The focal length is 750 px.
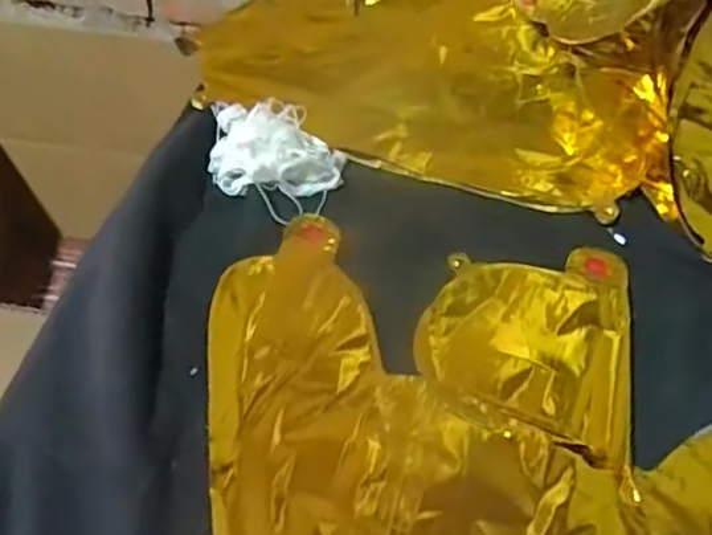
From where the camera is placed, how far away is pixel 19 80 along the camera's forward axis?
1052mm

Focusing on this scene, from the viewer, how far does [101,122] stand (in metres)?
1.117

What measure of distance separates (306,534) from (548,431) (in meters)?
0.156

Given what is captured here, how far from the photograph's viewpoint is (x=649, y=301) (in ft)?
1.630

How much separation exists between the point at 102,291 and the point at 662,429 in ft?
1.161

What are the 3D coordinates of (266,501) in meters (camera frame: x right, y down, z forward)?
(-0.049, 0.128, 0.410)

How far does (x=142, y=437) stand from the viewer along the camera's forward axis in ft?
1.373

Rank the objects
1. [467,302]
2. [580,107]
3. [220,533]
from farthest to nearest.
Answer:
[580,107] > [467,302] > [220,533]

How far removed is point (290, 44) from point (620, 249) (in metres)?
0.325

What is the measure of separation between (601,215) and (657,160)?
64 mm

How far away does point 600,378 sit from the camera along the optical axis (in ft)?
1.523

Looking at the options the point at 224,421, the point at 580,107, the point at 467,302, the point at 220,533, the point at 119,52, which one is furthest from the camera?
the point at 119,52

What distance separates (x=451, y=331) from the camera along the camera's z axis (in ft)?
1.572

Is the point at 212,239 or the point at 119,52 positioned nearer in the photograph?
the point at 212,239

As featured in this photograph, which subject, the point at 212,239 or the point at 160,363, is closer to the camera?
the point at 160,363

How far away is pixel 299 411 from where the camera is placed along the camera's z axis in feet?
1.455

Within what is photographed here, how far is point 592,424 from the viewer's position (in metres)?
0.447

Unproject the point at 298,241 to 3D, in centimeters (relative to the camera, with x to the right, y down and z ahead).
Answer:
(-4.0, -1.8, 51.9)

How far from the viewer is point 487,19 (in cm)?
63.1

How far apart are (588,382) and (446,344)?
0.090 metres

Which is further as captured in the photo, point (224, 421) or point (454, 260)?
point (454, 260)

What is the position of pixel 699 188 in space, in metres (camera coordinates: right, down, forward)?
(0.248, -0.057, 0.540)

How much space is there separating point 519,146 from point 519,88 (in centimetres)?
5.5
